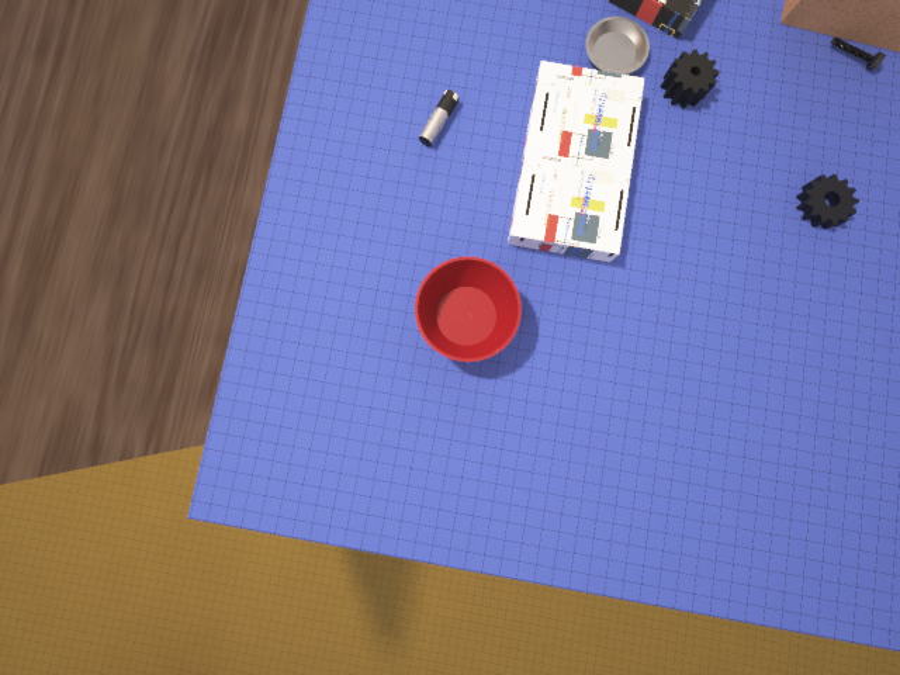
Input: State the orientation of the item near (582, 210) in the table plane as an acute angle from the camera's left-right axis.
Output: roughly 80°
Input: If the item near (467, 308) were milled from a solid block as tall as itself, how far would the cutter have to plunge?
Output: roughly 3.4 centimetres
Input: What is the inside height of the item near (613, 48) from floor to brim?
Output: roughly 0.7 centimetres
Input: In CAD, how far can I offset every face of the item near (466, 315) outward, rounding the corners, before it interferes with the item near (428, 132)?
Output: roughly 11.9 centimetres
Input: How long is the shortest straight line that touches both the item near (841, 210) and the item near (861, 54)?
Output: roughly 11.3 centimetres
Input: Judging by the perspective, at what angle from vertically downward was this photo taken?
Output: roughly 7°
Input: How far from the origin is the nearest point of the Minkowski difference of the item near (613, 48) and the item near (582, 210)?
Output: roughly 1.0 centimetres
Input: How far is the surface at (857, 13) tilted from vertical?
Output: roughly 0°
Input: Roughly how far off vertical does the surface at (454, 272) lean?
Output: roughly 21°
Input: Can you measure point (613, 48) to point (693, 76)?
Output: roughly 7.7 centimetres
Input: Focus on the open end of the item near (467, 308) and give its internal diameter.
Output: roughly 7.8 centimetres
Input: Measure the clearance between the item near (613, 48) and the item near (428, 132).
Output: roughly 12.3 centimetres
